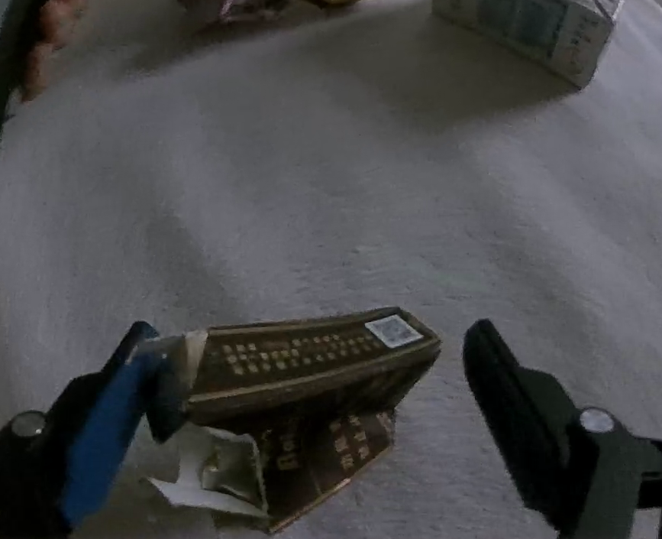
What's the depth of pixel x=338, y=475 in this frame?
The camera sees pixel x=338, y=475 at a depth of 11 cm.
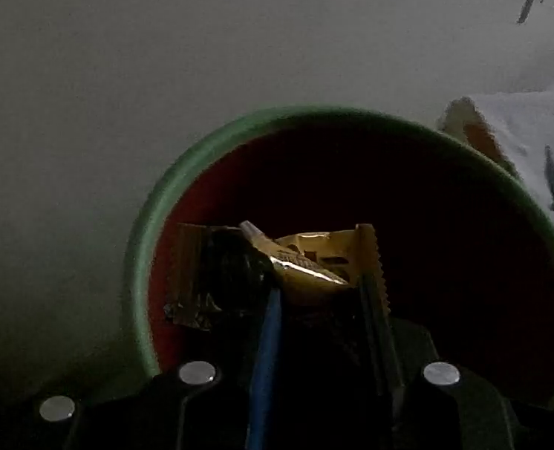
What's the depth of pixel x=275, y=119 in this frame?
The camera sees pixel x=275, y=119 at a depth of 26 cm.
